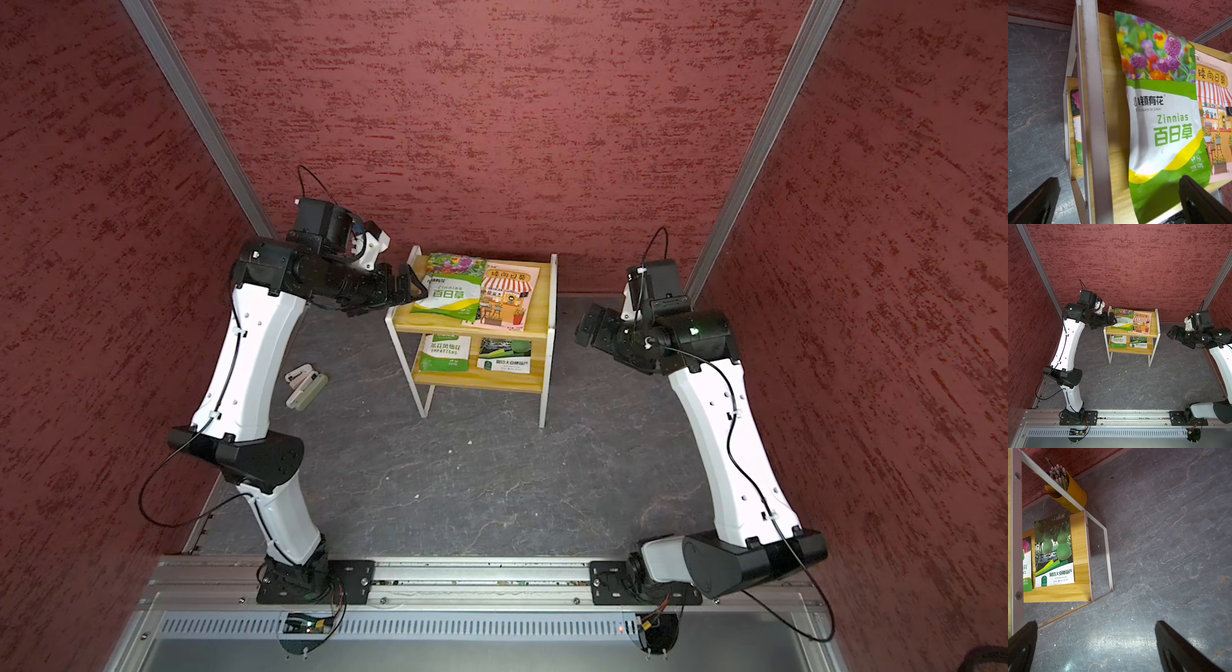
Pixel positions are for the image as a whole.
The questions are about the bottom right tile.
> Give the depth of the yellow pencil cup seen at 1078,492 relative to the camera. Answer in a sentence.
The z-distance from the camera to the yellow pencil cup seen at 1078,492 is 417 mm.
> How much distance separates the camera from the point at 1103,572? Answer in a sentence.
The point at 1103,572 has a depth from the camera of 437 mm.
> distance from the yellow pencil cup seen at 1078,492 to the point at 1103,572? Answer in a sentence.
The segment joining the yellow pencil cup seen at 1078,492 and the point at 1103,572 has a length of 276 mm.
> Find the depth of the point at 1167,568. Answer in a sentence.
The distance between the lens and the point at 1167,568 is 396 mm.
